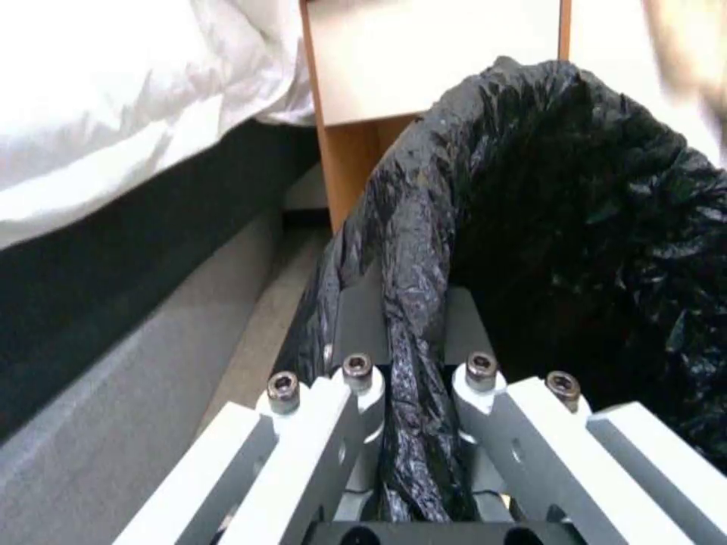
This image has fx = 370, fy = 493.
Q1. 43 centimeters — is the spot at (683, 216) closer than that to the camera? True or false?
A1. true

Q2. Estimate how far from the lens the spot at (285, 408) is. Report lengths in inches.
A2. 3.5 inches

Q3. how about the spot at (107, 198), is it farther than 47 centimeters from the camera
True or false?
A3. false

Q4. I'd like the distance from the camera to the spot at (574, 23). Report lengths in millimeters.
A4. 487 millimeters

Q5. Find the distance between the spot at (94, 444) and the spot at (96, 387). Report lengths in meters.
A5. 0.044 meters

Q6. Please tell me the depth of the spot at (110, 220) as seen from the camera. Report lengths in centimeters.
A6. 37.7 centimeters

